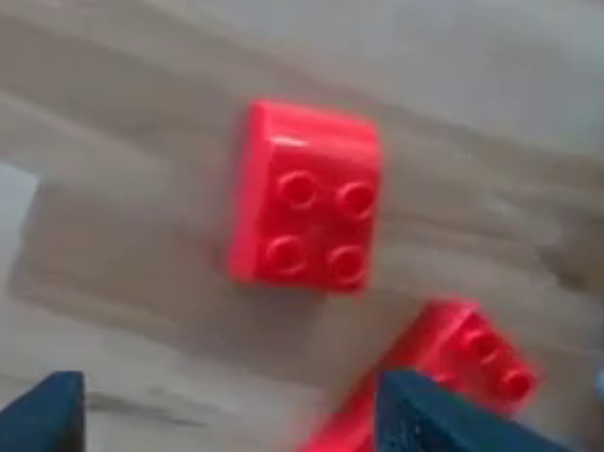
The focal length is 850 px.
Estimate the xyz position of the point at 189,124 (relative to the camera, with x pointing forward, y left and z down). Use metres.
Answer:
(0.226, 0.031, -0.027)

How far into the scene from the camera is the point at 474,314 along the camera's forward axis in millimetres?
239

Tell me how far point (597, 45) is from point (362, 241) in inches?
4.27

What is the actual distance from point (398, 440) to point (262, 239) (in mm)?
118

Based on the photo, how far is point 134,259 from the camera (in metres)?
0.221

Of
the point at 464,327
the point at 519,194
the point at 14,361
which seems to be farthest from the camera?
the point at 519,194

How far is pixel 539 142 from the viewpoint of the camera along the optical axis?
0.270 m

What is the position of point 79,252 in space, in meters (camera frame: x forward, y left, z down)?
(0.215, 0.058, 0.007)

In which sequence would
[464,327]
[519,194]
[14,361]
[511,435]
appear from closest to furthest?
[511,435], [14,361], [464,327], [519,194]

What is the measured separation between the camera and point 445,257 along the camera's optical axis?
0.259 metres

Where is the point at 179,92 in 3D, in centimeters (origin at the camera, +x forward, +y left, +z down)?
(22.5, 3.3, -3.5)

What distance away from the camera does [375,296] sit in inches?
9.83

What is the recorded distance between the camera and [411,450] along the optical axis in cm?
9.6

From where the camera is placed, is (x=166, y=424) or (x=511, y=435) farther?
(x=166, y=424)

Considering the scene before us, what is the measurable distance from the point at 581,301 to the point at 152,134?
0.474 ft

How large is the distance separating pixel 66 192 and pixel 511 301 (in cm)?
13.8

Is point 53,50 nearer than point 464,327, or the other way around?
point 53,50

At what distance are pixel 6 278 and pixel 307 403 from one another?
0.091m

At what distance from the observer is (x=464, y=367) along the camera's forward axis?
0.238 meters

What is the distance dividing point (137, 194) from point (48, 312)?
0.127 feet

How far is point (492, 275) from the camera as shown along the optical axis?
10.44 inches

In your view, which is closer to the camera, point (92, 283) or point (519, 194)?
point (92, 283)

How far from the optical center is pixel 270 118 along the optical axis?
8.66 inches
